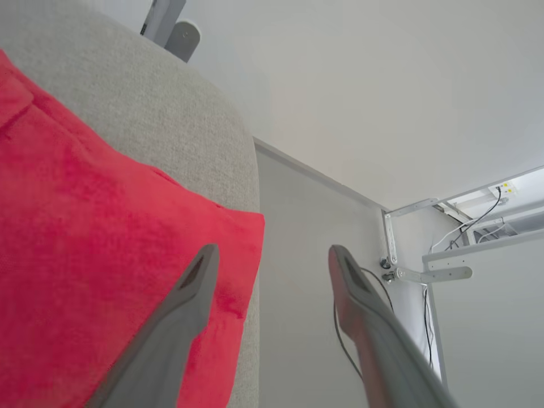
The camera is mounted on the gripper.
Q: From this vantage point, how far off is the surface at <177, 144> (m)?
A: 0.259
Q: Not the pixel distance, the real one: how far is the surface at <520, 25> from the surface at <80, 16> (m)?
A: 0.613
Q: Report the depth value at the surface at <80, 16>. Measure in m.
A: 0.235
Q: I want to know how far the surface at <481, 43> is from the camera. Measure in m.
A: 0.467
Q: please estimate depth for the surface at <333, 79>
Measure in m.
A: 0.547
